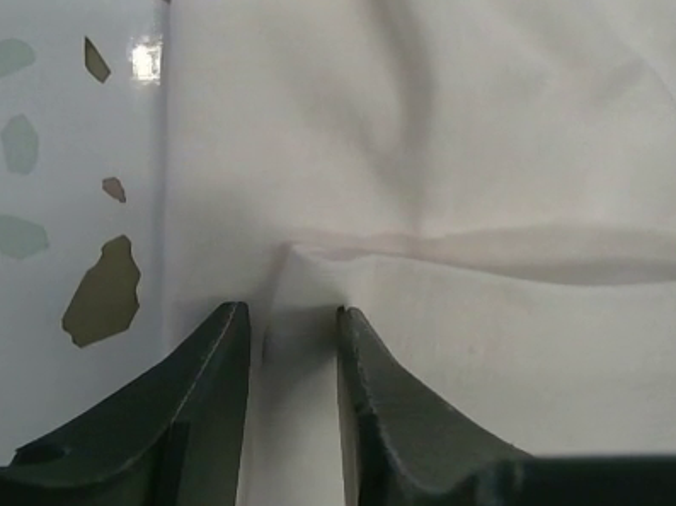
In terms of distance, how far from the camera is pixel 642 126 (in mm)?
179

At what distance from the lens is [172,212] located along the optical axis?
0.471 feet

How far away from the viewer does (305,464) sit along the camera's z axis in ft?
0.540

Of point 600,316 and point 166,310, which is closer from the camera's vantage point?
point 166,310

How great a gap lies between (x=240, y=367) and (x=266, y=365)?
0.023 metres

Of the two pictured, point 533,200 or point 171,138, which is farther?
point 533,200

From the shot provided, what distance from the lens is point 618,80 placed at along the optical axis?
173 millimetres

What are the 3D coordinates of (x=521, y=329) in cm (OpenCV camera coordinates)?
(4.9, 2.0, 17.8)

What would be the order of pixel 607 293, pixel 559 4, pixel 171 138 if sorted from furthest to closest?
pixel 607 293 → pixel 559 4 → pixel 171 138

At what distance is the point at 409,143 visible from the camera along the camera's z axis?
0.505ft

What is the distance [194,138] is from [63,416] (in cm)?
6.7

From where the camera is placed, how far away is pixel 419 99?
152 mm

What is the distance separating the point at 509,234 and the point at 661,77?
0.064 m

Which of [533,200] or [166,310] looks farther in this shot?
[533,200]

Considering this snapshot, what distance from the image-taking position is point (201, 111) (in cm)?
14.0

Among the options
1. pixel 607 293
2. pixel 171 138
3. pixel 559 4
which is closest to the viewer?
pixel 171 138

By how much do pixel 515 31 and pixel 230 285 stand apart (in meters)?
0.091

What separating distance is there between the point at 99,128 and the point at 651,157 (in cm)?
14.4

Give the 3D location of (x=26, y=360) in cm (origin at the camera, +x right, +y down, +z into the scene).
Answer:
(-6.6, 2.3, 14.0)

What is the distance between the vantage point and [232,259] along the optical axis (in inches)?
5.86

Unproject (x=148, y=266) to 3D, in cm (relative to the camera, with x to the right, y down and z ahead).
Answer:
(-4.2, 0.3, 14.6)

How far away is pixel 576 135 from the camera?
0.172 metres

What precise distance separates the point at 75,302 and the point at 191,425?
6.9 cm
